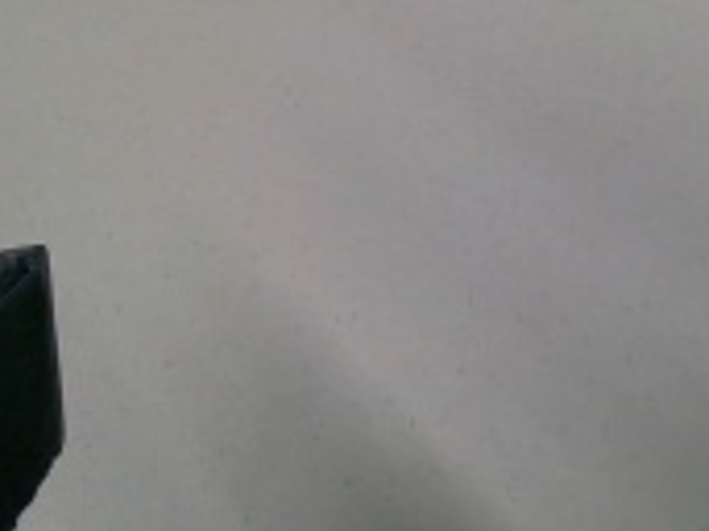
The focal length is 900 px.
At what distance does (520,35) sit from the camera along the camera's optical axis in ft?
0.527

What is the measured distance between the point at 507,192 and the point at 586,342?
0.029 metres

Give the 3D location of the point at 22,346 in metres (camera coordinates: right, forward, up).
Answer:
(-0.028, 0.078, -0.007)

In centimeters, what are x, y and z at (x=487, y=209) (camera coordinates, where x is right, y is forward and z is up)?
(2.2, 14.6, 0.9)

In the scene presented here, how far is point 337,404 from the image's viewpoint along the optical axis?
0.137m

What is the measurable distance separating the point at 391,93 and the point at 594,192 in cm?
4.2

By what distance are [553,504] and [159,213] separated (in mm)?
83

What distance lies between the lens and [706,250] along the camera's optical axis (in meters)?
0.134

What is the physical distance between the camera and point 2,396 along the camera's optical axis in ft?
0.246

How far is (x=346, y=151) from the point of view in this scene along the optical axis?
0.158 metres

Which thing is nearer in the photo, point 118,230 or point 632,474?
point 632,474

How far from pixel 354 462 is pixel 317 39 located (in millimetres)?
82

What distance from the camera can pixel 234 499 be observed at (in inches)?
5.27

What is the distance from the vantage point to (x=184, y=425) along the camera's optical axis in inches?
5.55

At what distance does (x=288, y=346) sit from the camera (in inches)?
5.63

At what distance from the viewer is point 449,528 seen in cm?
12.5

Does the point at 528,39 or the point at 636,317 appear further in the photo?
the point at 528,39

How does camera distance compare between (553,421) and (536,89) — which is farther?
(536,89)

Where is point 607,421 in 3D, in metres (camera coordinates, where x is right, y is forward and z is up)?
(0.036, 0.127, -0.022)

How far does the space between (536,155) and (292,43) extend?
2.13 inches

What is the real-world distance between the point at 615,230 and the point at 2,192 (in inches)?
4.38
